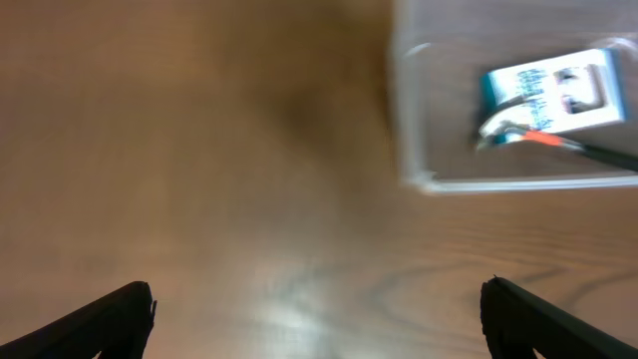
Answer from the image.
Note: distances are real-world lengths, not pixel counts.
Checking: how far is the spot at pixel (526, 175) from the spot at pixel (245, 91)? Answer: Approx. 32.4 cm
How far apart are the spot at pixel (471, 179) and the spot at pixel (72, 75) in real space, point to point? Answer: Approx. 45.9 cm
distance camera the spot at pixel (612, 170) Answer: Approx. 35.4 cm
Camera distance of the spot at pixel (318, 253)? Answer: Approx. 34.7 cm
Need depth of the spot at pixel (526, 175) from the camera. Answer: Approx. 35.3 cm
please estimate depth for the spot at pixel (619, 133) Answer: Approx. 35.5 cm
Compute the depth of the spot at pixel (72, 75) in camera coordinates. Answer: Approx. 36.0 cm
